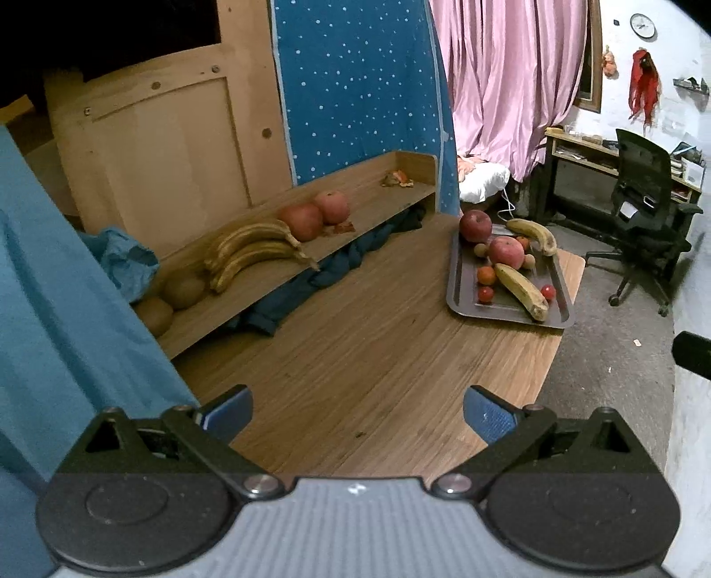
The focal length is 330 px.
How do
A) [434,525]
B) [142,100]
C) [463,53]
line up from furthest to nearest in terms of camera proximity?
[463,53]
[142,100]
[434,525]

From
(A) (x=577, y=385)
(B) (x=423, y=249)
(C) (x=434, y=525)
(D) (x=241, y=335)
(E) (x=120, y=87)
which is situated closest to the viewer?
(C) (x=434, y=525)

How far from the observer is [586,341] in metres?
1.29

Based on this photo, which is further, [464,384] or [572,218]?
[572,218]

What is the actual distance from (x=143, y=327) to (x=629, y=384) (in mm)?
1668

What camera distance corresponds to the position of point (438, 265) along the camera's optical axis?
569 mm

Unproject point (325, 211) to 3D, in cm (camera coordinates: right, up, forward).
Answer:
(-5.6, 16.4, 54.4)

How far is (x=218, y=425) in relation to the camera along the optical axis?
10.2cm

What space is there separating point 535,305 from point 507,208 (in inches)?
80.27

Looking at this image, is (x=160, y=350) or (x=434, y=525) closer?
(x=434, y=525)

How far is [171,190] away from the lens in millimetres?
395

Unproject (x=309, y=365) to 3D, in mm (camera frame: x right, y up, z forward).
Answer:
(-63, -74, 417)

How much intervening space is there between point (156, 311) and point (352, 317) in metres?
0.28

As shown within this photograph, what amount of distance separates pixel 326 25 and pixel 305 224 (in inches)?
14.77

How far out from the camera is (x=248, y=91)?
40.5cm

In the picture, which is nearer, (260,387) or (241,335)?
(260,387)

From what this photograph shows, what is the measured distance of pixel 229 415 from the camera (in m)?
0.11

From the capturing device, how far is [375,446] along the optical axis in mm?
322

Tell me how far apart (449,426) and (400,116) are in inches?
25.97

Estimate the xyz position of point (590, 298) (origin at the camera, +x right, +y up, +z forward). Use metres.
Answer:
(1.292, 0.057, 1.507)

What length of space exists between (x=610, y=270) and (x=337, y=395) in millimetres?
2148

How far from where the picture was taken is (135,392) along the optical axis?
0.927 feet

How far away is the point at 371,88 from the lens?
1.856 feet
